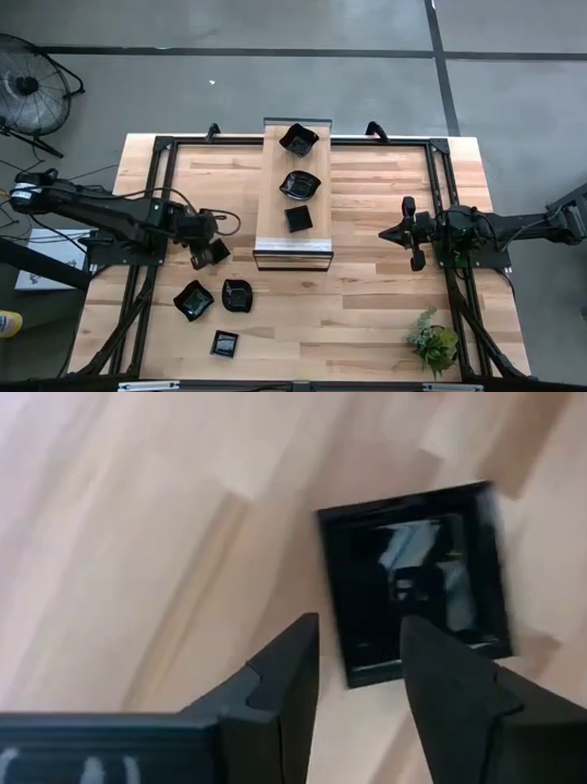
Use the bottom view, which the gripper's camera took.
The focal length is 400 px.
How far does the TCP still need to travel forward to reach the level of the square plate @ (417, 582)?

approximately 1.6 in

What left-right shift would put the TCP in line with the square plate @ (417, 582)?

right: 0.8 in

